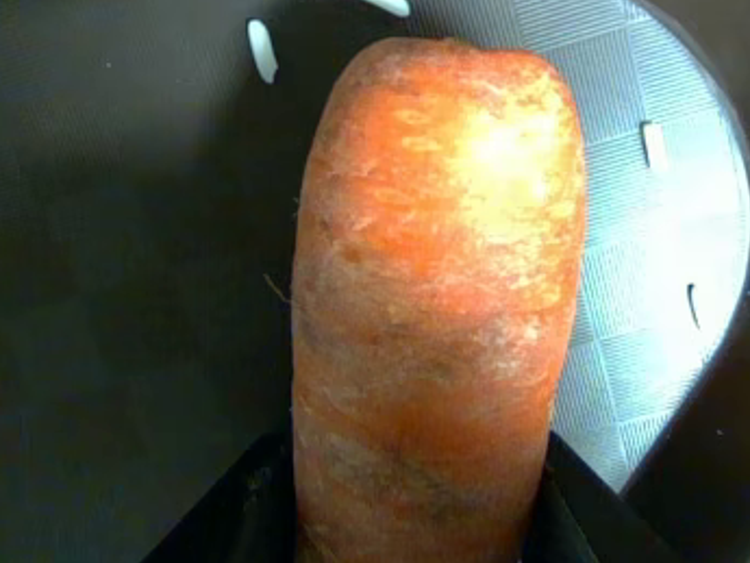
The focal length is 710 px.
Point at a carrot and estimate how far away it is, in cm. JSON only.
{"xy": [442, 192], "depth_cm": 6.6}
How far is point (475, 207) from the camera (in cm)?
6.6
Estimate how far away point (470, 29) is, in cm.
8.3
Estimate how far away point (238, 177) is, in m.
0.087
